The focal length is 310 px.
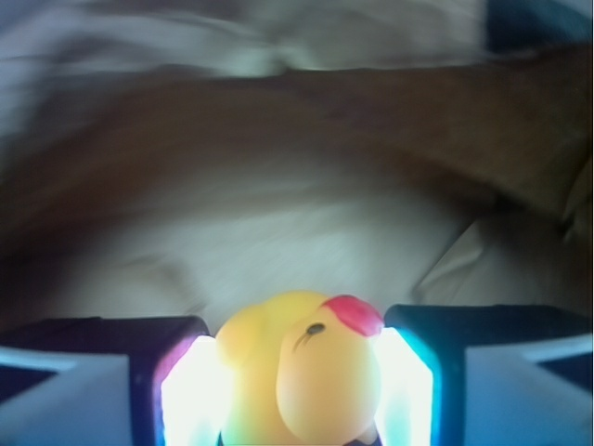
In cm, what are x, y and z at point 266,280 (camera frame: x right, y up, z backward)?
(-0.7, -2.5, -14.4)

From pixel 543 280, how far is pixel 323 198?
0.11 m

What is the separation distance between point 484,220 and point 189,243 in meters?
0.14

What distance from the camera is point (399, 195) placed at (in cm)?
14.5

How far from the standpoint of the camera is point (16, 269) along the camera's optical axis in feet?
0.46

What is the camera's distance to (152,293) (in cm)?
14.3

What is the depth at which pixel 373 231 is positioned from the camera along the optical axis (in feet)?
0.48

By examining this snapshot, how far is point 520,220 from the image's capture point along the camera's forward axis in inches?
5.57

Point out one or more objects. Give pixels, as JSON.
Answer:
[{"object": "small glossy yellow rubber duck", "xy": [302, 373]}]

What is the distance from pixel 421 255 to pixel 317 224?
0.05 metres

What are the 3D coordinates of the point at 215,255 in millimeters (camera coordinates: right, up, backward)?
(-32, -13, -148)

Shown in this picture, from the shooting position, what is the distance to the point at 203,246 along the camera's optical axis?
0.15 meters

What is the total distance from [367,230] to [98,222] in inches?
5.10

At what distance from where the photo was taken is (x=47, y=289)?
0.14 metres

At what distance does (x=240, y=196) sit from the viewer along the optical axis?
14.8 centimetres
